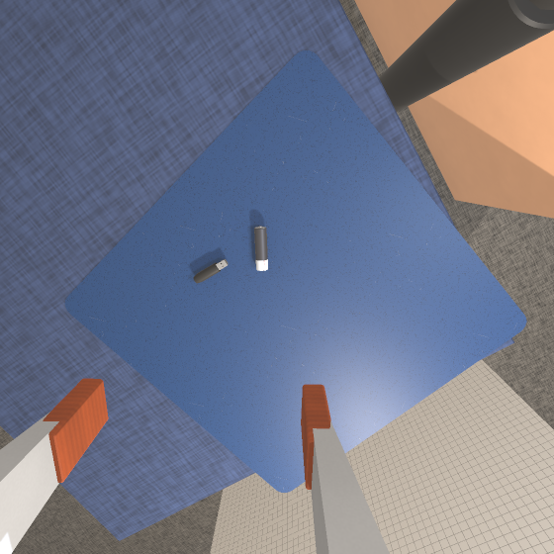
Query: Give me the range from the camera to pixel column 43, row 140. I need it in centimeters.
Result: 39.1 centimeters
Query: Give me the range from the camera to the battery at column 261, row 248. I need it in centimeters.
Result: 40.5 centimeters
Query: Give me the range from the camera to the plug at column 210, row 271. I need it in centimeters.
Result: 41.7 centimeters
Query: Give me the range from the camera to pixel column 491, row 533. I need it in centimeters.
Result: 48.5 centimeters
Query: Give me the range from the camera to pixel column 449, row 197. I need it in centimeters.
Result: 104.6 centimeters
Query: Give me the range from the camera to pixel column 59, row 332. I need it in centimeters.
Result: 46.1 centimeters
